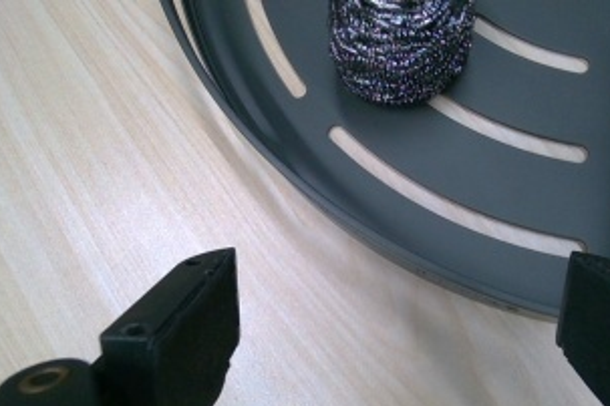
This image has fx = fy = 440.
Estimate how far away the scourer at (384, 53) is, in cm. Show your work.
Physical size ≈ 5.4 cm
Edges: (331, 53), (468, 53)
Apparent size = 468 − 331 = 137 px
Distance = focal length × physical size ÷ apparent size = 440 × 5.4 ÷ 137 = 17.3 cm
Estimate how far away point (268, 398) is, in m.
0.180
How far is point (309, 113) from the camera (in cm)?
19.6
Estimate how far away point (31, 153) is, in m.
0.211
